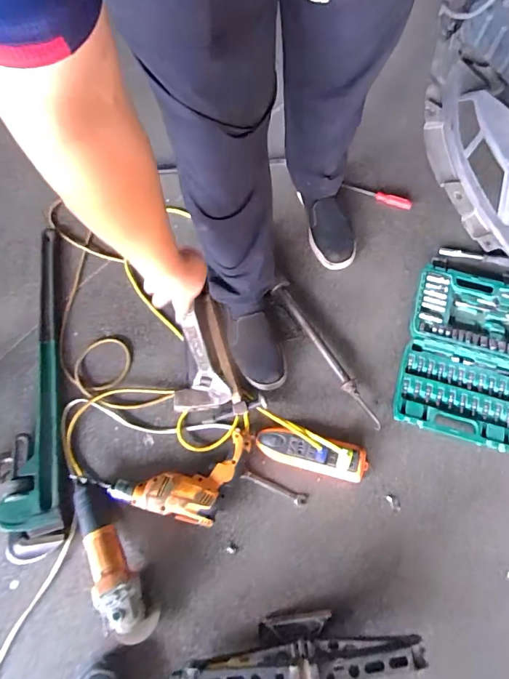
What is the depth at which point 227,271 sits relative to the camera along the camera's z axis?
82.1 cm

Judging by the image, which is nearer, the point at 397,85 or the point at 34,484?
the point at 34,484

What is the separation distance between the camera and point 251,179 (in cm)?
65.1

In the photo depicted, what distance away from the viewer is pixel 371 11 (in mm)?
518

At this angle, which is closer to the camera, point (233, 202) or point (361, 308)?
point (233, 202)

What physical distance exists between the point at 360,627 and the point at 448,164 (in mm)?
856

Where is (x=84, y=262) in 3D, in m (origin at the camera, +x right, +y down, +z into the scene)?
(-0.434, -0.198, 1.072)

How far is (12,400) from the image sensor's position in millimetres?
939

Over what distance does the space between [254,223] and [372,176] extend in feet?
1.73

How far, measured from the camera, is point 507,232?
0.66 meters

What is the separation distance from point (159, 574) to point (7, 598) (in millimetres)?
297

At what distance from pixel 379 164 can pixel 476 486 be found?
0.83 m

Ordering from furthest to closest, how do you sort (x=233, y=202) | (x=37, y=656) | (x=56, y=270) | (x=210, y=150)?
(x=56, y=270) → (x=37, y=656) → (x=233, y=202) → (x=210, y=150)

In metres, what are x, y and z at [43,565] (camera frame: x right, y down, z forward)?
(-0.419, 0.449, 0.834)

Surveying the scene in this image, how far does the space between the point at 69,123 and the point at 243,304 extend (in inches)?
24.83

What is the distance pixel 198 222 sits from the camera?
2.346 ft

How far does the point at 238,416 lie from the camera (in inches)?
35.66

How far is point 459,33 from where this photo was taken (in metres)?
0.80

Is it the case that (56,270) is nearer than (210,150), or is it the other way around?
(210,150)

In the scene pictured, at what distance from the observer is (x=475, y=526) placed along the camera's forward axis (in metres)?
0.86

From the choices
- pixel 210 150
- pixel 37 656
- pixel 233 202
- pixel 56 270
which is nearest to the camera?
pixel 210 150

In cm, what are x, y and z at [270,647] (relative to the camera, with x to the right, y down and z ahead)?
(2.8, 55.6, 75.7)

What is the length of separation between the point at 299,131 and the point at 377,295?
0.43 metres
